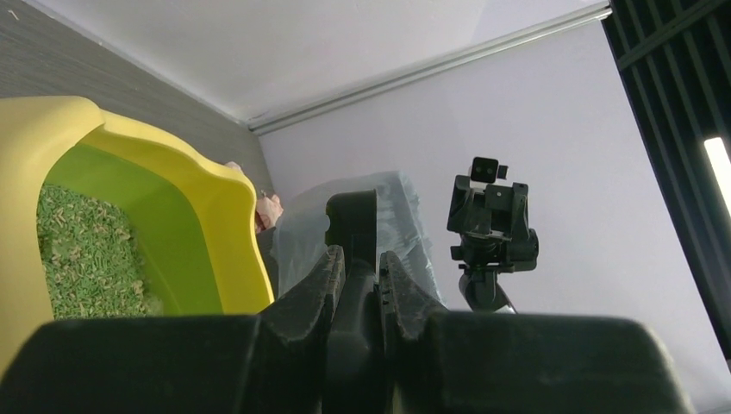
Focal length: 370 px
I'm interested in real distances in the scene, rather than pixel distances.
- Any idea how far the spot at (x=90, y=159) is from the spot at (x=685, y=210)?
- Roughly 315.1 centimetres.
- Compute the depth of the spot at (x=434, y=126) in camera coordinates.
- It's roughly 95.8 centimetres from the lens.
- As seen in the photo, which lies farther from the camera: the spot at (x=503, y=34) or the spot at (x=305, y=34)?
- The spot at (x=503, y=34), I'd say.
- The spot at (x=122, y=191) closer than 70 centimetres to the lens?
- yes
- For the log: distance between the spot at (x=122, y=191) and the spot at (x=541, y=122)?
- 92.0 centimetres or so.
- I'd like the distance from the camera to the spot at (x=90, y=159).
- It's about 28.5 centimetres away.
- What's the depth of the spot at (x=541, y=122) in this frame?
- About 93.8 centimetres.
- So how far is the spot at (x=305, y=34) from the spot at (x=503, y=34)?
- About 54.1 centimetres.
